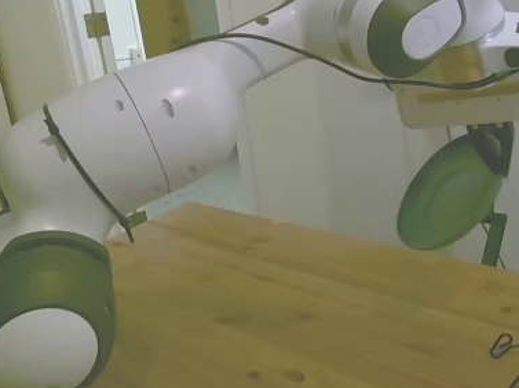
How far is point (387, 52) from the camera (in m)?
0.483
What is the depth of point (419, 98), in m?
0.641
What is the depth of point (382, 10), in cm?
47.4
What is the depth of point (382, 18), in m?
0.474
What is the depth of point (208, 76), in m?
0.427
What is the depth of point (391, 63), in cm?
49.0
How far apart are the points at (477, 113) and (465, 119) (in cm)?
1.5
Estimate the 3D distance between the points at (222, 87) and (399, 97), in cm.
28.8
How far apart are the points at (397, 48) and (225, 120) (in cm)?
17.0
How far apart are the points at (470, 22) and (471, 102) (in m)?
0.117
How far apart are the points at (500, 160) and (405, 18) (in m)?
0.282
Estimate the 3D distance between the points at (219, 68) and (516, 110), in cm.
34.7
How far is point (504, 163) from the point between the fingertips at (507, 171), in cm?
2.6
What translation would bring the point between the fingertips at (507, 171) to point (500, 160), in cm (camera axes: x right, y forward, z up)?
-1.7, -2.1, 1.5
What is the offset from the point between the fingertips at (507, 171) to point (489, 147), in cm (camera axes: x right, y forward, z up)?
-3.3, -2.6, 3.0
